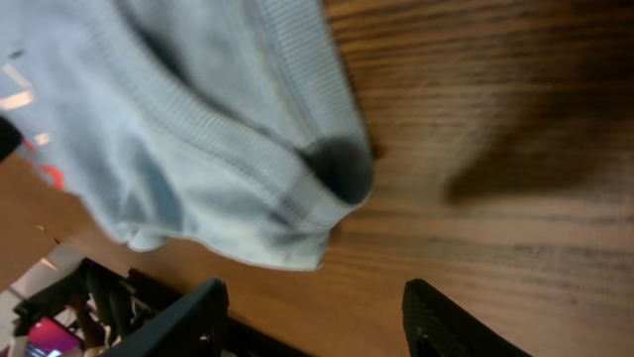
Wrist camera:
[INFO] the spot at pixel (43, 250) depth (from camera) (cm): 72
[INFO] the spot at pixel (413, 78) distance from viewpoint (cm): 8
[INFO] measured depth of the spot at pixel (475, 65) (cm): 7
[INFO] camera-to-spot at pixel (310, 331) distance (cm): 24
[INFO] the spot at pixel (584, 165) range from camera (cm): 7
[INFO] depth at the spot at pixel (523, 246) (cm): 10
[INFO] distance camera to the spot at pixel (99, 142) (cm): 13
